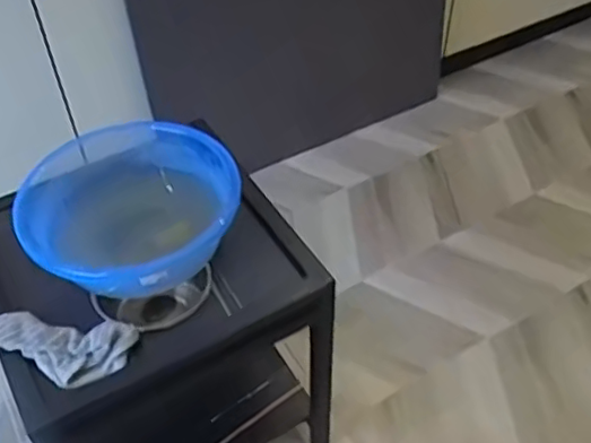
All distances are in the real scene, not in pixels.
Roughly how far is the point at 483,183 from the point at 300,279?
858 millimetres

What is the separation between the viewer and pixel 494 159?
189.3 cm

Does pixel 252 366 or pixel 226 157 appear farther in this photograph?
pixel 252 366

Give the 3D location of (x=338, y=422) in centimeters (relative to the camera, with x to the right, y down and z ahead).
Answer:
(9.0, 42.1, 143.4)

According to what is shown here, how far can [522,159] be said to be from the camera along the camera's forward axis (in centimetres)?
188.1

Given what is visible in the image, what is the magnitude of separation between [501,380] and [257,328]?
0.732 m

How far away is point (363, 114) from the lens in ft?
7.012

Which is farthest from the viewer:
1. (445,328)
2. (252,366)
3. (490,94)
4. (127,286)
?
(490,94)

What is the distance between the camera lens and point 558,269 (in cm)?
156.8

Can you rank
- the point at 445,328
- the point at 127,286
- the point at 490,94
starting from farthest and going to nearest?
the point at 490,94 → the point at 445,328 → the point at 127,286

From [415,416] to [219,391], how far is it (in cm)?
41.3

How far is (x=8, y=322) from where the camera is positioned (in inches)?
36.76

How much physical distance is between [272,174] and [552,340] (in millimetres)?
775

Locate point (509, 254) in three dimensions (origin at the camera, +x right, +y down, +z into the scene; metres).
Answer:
(0.511, 0.080, 1.628)

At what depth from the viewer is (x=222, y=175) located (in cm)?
102.2

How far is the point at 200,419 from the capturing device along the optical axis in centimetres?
130.5

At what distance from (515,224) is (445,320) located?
301mm

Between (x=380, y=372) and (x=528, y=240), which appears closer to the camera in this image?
(x=380, y=372)

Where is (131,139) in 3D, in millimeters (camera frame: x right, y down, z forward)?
(-248, -124, 1038)

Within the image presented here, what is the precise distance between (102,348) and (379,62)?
1371 millimetres

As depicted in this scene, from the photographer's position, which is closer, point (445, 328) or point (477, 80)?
point (445, 328)

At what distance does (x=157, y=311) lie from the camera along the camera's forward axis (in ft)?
3.687

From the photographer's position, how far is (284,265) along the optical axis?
102.1 centimetres
